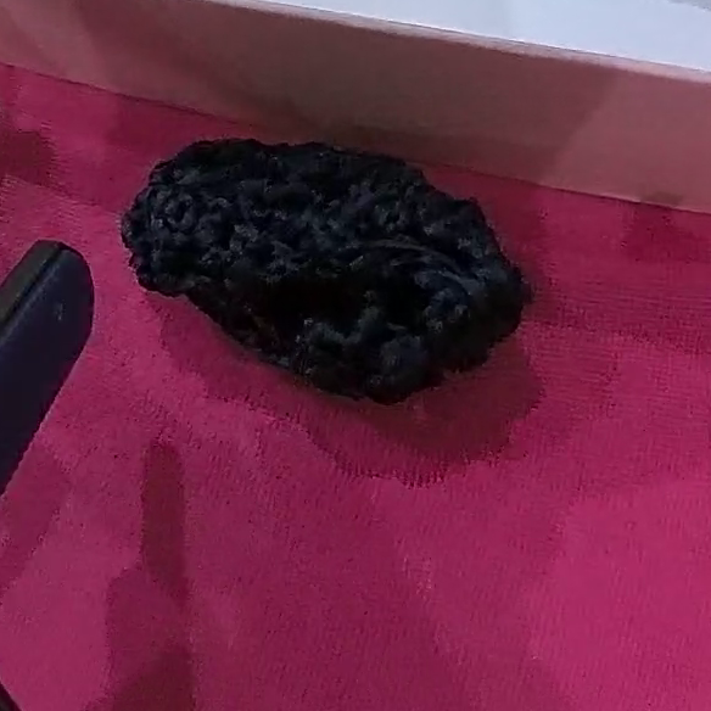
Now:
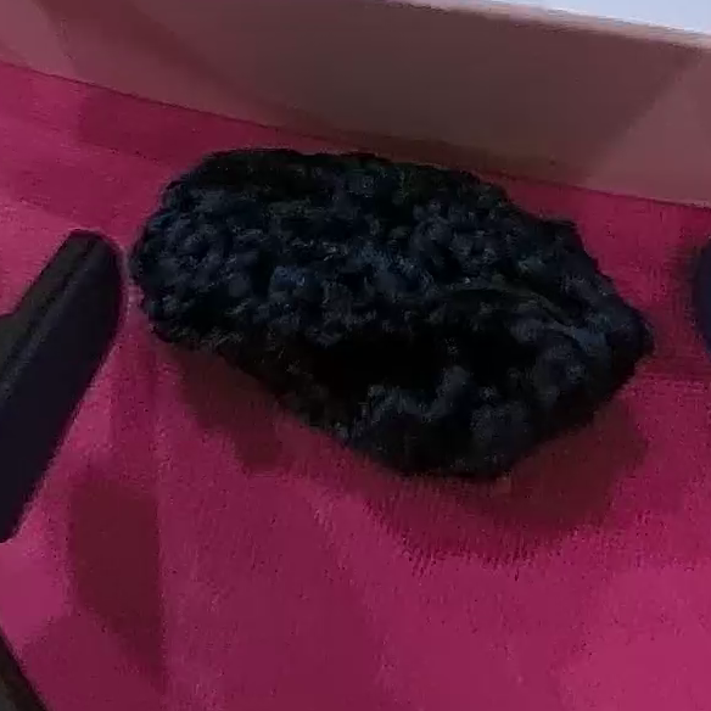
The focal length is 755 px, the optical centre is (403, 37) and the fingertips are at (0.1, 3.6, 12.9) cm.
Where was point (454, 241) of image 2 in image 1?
[375, 209]
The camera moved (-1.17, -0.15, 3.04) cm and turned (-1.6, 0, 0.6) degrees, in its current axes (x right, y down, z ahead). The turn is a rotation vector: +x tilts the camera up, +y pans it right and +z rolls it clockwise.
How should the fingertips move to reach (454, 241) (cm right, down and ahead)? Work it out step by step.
Same point in image 1: (375, 209)
Lens distortion: small
Without the rotation = (375, 209) rotated by (1.6, 0, -0.6) degrees = (377, 187)
Parallax in x = 377 - 454 = -77 px
Pixels from centre = 377 - 403 = -26 px
Depth = (focal length · move right - pixels from centre · move ahead) / parallax = (755 · (-1.17) - (-26) · 3.04) / (-77) = (-883.35 - (-79.04)) / (-77) = -804.31 / (-77) = 10.4 cm
Right of the camera = (x - centre x) · depth / focal length = (454 - 403) · 10.4 / 755 = 0.7 cm
Down from the camera = (y - centre y) · depth / focal length = (241 - 37) · 10.4 / 755 = 2.8 cm
From the fingertips = (right, down, depth) - fingertips = (0.7, 2.8, 10.4) - (0.1, 3.6, 12.9) = (0.6, -0.8, -2.5) cm
If I closed now, would that point be between the fingertips? maybe
